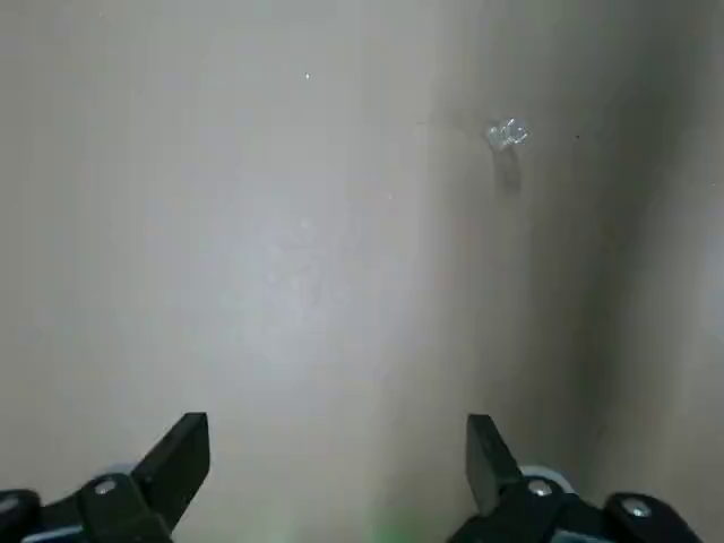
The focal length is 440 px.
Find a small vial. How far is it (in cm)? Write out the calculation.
Location: (503, 135)
Opposite edges: (489, 141), (524, 126)
Size in pixels = sqrt((524 - 489)**2 + (141 - 126)**2) = 38 px
Real size ~ 4.5 cm
Depth = focal length * real size / size in pixels = 440 * 4.5 / 38 = 52.1 cm
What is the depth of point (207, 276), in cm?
58.9
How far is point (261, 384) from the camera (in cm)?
62.1
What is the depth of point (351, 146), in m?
0.54
